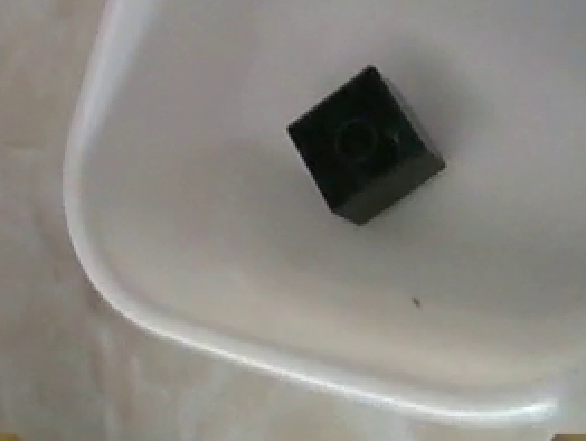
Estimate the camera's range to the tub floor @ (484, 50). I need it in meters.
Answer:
It's 0.257 meters away.
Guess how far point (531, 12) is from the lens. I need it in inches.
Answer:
Roughly 10.0 inches from the viewpoint.
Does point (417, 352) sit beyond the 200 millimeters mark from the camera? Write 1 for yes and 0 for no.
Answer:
1
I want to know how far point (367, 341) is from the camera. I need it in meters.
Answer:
The camera is 0.258 meters from point (367, 341).
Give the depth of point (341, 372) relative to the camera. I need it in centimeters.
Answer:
19.1 centimeters, roughly.
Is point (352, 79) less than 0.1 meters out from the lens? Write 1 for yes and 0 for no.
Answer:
0
